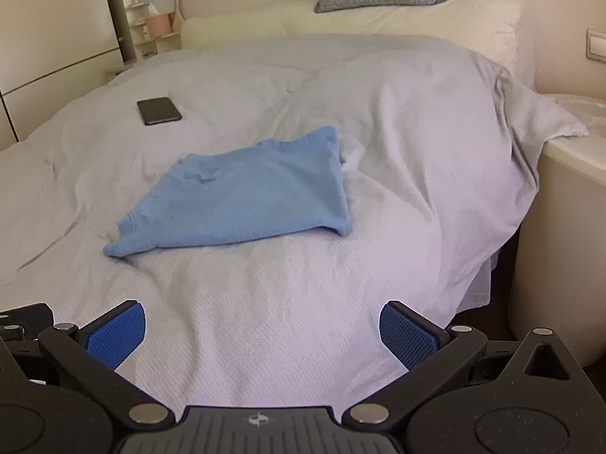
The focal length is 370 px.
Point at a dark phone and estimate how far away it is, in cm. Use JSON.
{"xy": [156, 111], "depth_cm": 72.6}
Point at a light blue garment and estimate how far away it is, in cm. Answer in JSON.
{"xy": [267, 189], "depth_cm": 44.9}
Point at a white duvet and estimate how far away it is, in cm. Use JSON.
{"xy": [272, 322], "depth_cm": 29.9}
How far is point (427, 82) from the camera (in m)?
0.555
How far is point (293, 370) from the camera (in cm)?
28.5
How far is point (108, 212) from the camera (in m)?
0.538
